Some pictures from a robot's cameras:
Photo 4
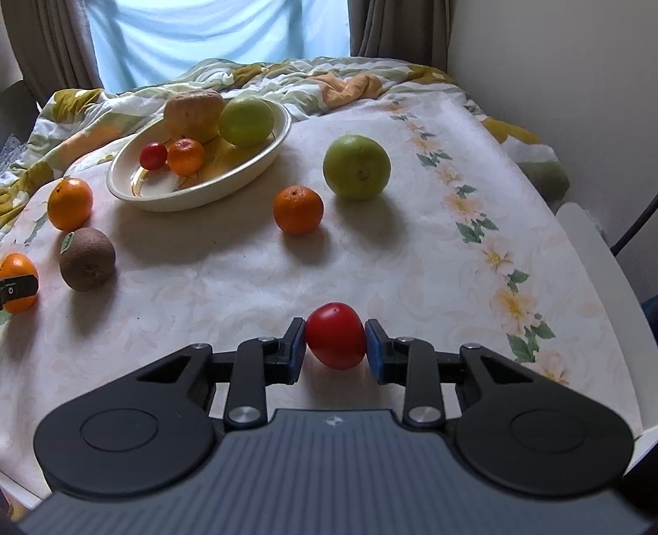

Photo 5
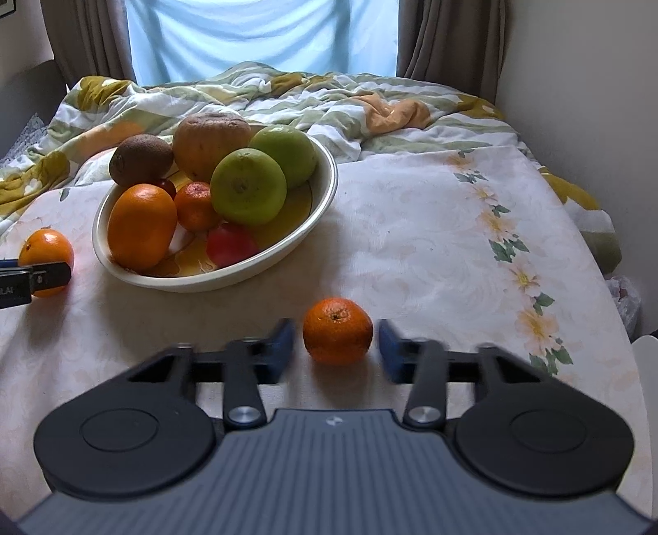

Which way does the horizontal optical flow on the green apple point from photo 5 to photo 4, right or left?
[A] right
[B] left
A
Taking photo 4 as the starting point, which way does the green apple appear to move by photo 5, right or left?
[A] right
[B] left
B
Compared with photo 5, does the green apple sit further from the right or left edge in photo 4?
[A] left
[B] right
A
